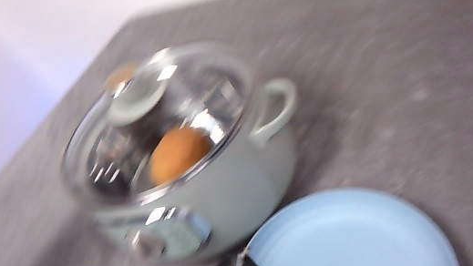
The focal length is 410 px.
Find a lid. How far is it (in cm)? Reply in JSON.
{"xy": [163, 117], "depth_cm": 53.9}
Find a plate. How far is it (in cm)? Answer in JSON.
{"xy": [358, 258], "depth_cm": 39.0}
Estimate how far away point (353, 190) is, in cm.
41.3
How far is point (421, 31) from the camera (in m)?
0.540
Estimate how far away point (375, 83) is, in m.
0.521
